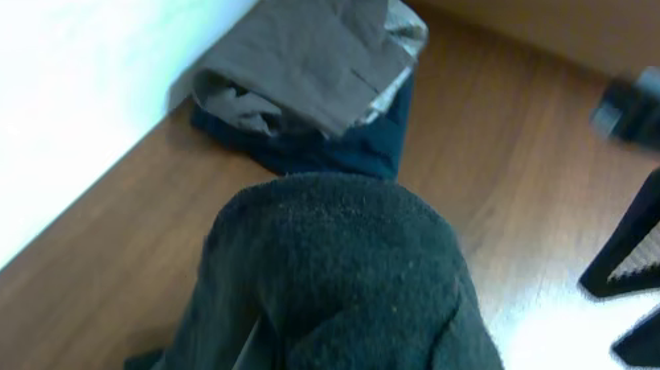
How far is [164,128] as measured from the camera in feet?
1.763

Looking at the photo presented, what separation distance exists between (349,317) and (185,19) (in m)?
0.495

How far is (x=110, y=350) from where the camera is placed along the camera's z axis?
384 millimetres

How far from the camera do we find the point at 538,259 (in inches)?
20.37

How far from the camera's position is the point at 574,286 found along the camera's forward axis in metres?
0.505

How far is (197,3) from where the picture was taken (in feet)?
1.634

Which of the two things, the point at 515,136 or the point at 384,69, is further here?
the point at 515,136

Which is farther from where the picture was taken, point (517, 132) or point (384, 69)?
point (517, 132)

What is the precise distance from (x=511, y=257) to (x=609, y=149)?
10.40 inches

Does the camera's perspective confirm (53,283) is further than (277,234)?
Yes

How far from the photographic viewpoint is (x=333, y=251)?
3.70 inches

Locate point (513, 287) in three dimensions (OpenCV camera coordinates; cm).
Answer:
(20.1, 11.3, 49.2)

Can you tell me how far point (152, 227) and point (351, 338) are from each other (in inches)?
16.87

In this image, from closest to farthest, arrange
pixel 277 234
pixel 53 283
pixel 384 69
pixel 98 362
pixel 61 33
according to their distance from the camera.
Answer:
1. pixel 277 234
2. pixel 61 33
3. pixel 98 362
4. pixel 53 283
5. pixel 384 69

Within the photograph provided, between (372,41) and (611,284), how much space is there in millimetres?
401

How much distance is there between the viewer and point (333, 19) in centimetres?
56.0

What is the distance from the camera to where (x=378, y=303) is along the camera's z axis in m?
0.086

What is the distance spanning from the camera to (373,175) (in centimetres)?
51.1

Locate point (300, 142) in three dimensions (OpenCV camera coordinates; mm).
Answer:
(-36, -52, 514)

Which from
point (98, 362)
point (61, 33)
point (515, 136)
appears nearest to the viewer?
point (61, 33)

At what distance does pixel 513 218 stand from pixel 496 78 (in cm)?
26.1

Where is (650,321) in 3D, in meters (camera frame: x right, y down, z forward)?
(0.145, 0.062, 0.208)

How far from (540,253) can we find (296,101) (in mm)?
334
